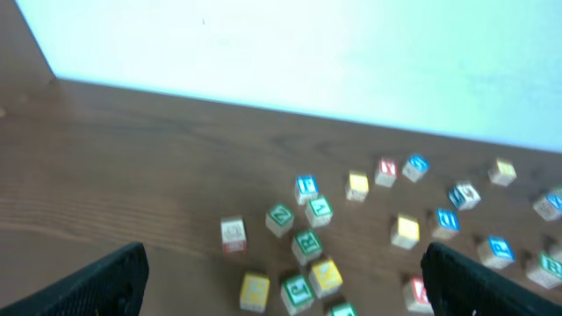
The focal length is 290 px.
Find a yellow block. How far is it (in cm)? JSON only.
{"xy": [325, 269], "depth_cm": 36.3}
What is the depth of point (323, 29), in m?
0.499
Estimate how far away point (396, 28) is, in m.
0.487
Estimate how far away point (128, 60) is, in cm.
57.6
